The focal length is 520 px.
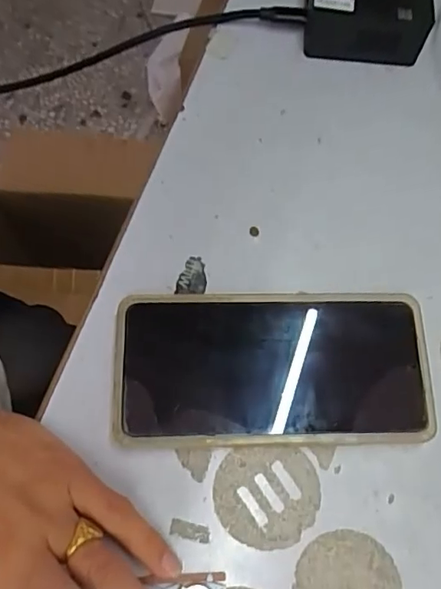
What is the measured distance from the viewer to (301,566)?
9.83 inches

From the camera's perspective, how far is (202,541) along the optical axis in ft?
0.826

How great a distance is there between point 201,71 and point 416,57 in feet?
0.480

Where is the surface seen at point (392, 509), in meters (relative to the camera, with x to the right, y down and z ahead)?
(0.089, 0.111, 0.262)

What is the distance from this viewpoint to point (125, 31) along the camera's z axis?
4.824ft

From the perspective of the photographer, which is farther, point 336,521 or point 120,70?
point 120,70

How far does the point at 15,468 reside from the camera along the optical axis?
23.3 cm

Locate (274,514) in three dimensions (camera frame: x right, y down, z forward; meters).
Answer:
(0.027, 0.112, 0.258)

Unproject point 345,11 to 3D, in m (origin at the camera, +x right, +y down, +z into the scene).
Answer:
(0.081, -0.181, 0.352)

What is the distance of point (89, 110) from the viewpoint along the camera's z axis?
132.2cm

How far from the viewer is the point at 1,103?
4.211 feet

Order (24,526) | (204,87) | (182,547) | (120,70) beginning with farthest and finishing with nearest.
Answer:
1. (120,70)
2. (204,87)
3. (182,547)
4. (24,526)

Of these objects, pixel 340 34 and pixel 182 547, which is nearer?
pixel 182 547

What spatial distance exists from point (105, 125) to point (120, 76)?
152 mm

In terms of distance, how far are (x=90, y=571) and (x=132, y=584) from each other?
2.4 centimetres

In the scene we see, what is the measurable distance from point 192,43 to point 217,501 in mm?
735

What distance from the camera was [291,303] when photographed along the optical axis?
0.287m

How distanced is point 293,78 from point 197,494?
0.273 metres

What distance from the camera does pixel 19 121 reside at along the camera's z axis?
4.240 ft

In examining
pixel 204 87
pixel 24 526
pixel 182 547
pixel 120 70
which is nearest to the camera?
pixel 24 526

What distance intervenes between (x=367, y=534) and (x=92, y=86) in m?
1.297

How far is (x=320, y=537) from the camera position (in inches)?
10.02

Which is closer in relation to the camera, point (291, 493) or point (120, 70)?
point (291, 493)
